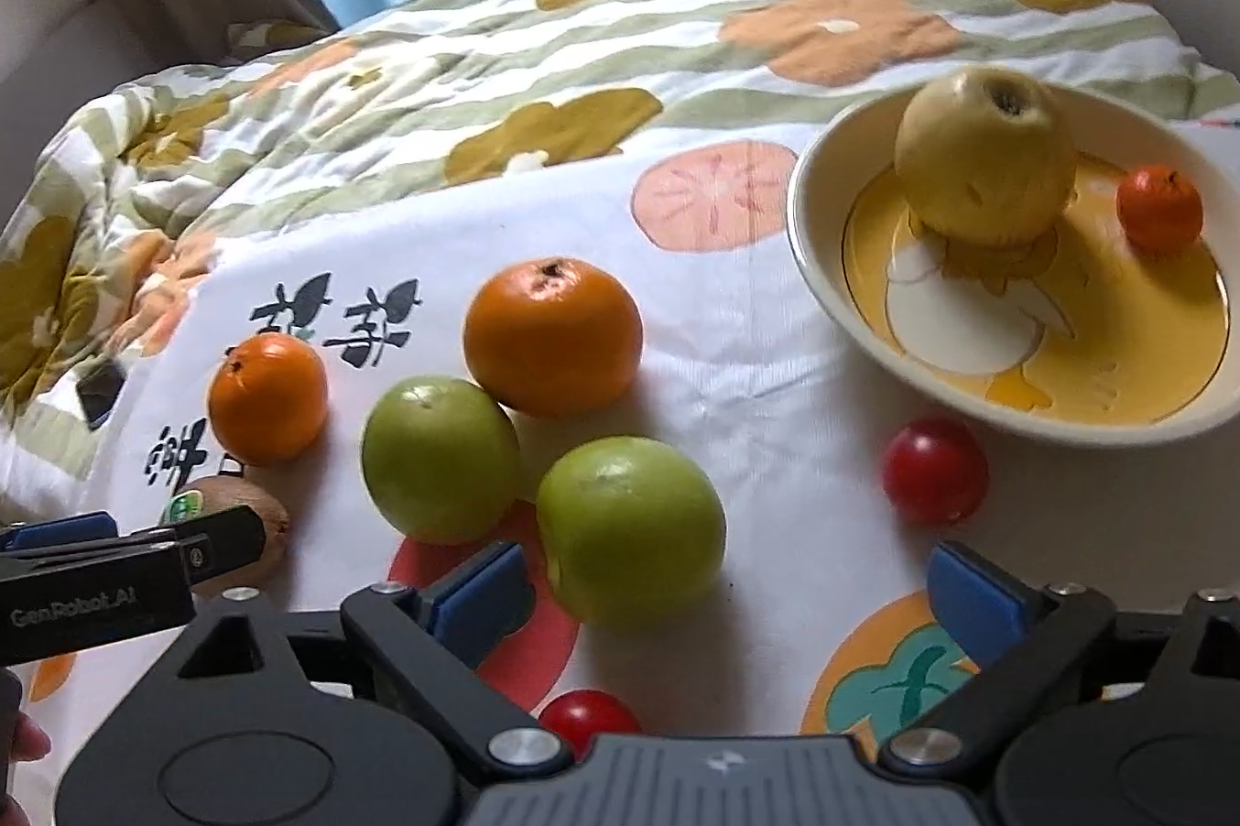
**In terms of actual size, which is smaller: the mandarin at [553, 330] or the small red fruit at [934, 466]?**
the small red fruit

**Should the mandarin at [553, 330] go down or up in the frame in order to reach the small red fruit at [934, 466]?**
down

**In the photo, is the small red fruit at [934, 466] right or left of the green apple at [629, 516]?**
right

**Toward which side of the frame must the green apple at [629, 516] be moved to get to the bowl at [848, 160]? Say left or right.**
right

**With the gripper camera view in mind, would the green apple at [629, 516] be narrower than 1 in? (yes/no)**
no

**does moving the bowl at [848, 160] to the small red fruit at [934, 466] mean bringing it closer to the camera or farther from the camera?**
closer

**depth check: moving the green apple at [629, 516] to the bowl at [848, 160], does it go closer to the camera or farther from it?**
farther

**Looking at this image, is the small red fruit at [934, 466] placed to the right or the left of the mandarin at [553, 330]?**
right

